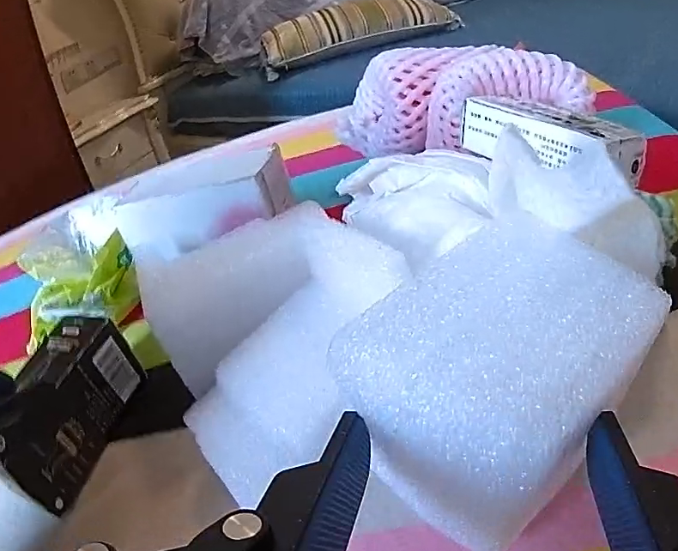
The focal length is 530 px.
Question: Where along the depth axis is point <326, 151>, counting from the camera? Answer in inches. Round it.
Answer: approx. 17 in

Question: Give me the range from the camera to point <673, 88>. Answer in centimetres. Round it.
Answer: approx. 70 cm

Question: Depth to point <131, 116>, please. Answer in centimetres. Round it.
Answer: approx. 166 cm

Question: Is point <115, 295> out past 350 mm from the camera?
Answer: no

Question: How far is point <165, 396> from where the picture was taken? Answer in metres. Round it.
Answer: approx. 0.23 m

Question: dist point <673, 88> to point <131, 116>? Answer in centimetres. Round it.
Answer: approx. 159 cm

